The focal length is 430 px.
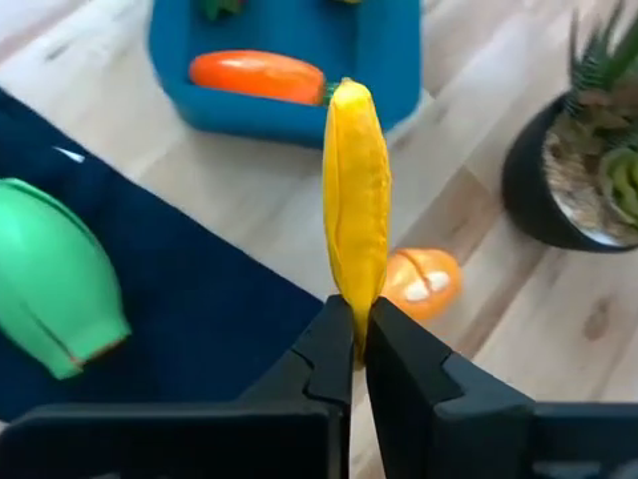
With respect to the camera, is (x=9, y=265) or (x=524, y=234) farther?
(x=524, y=234)

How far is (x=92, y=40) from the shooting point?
0.235 metres

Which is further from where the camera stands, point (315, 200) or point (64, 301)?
point (315, 200)

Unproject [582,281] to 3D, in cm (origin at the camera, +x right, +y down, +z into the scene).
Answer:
(19.1, 3.0, 30.7)

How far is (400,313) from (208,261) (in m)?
0.157

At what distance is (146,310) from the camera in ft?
0.712

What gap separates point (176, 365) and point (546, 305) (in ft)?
0.801

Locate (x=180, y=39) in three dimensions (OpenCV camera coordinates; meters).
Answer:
(-0.075, -0.108, 0.232)

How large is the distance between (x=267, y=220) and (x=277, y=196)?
0.015m

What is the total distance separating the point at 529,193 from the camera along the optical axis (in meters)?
0.256

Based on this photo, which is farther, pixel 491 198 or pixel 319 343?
pixel 491 198

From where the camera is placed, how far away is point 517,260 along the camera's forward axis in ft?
0.963

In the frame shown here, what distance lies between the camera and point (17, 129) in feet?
0.703

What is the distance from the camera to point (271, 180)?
9.97 inches

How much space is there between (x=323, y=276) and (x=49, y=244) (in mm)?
138

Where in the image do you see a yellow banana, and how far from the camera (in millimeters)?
(356,200), 96 millimeters

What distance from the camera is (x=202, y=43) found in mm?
249

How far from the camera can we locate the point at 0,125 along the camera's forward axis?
0.211 metres
